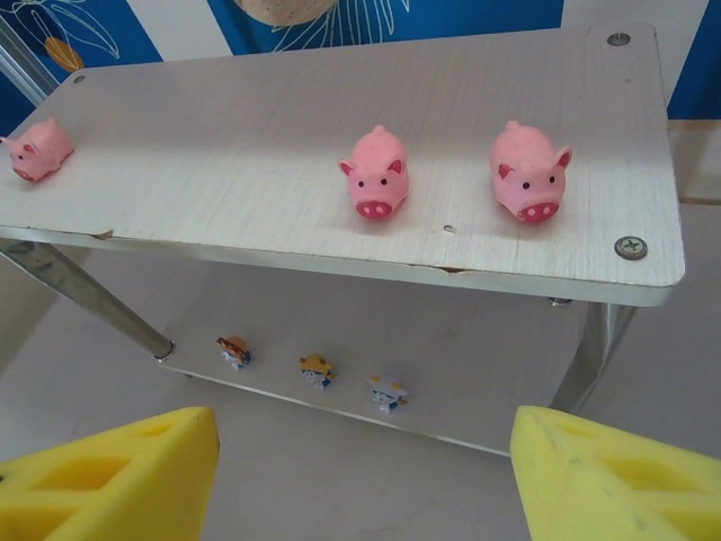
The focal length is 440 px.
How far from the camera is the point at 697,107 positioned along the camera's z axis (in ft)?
1.603

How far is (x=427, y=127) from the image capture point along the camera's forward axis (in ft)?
0.861

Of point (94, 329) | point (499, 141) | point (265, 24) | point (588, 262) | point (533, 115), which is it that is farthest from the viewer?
point (94, 329)

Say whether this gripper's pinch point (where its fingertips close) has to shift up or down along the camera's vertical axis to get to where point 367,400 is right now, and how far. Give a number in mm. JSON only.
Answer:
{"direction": "down", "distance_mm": 105}

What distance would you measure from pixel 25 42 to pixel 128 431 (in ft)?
2.899

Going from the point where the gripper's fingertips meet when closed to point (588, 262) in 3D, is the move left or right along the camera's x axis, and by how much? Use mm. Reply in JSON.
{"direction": "right", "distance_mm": 97}

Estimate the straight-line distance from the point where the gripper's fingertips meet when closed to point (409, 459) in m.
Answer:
0.436

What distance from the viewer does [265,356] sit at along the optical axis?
1.742 ft

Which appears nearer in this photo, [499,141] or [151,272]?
[499,141]

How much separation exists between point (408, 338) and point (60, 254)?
362 mm

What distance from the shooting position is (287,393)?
1.629 ft

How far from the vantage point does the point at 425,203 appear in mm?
229

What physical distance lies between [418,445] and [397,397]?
100mm

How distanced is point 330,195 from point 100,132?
231mm

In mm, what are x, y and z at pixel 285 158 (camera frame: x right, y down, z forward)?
(-46, -70, 278)

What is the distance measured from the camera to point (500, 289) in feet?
0.666

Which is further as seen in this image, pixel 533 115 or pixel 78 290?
pixel 78 290

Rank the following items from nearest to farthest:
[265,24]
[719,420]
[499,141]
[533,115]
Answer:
[499,141] < [533,115] < [719,420] < [265,24]

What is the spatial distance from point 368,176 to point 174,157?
0.552 feet

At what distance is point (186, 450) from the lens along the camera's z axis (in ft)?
0.262

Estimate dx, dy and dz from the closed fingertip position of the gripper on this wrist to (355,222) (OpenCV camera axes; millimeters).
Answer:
(-3, -59, 139)

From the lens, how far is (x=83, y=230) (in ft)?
0.936

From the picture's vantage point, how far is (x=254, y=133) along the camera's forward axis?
303 millimetres

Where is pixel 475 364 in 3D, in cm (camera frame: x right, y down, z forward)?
(12.3, 9.9, 46.4)

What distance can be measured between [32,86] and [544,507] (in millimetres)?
948

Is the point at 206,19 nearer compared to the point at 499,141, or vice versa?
the point at 499,141

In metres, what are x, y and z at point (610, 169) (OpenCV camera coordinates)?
(0.122, -0.049, 0.213)
